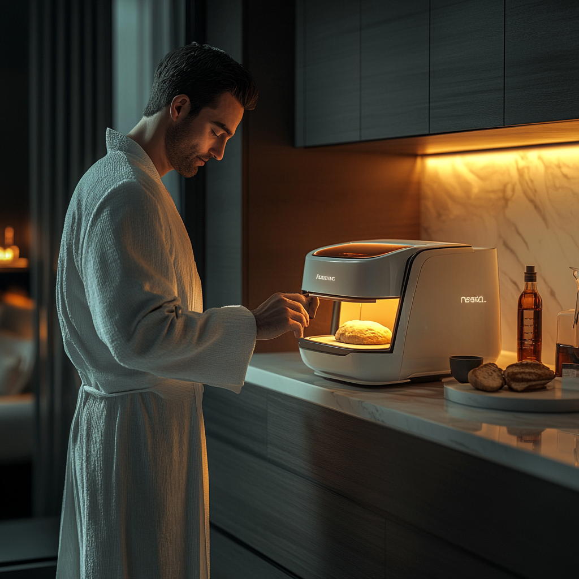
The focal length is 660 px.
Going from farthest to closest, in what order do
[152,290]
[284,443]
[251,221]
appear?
[251,221], [284,443], [152,290]

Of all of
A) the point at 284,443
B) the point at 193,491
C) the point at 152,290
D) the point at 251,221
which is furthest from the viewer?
the point at 251,221

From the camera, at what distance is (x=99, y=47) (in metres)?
2.25

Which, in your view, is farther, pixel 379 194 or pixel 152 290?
pixel 379 194

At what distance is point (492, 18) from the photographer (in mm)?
1535

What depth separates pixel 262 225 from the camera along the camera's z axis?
2096mm

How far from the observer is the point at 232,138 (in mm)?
2080

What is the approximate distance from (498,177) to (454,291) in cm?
64

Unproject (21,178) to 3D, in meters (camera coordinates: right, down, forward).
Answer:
(-0.94, -0.39, 2.31)

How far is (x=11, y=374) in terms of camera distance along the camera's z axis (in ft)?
7.59

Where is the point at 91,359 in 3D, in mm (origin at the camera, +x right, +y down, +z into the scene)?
(-398, 142, 1330)

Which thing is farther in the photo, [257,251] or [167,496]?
[257,251]

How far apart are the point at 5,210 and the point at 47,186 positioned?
0.70ft

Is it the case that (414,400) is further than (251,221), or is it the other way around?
(251,221)

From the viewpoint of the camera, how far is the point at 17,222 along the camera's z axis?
2344 mm

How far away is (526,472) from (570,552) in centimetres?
13

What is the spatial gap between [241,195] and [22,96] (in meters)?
0.91

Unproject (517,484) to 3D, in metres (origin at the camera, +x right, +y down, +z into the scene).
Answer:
(0.38, 0.33, 1.10)

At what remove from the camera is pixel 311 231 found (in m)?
2.18

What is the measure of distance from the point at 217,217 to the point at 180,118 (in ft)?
2.80

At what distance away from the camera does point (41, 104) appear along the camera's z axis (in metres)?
2.22

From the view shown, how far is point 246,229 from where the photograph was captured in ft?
6.82

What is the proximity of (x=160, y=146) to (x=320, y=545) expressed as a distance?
3.32 ft
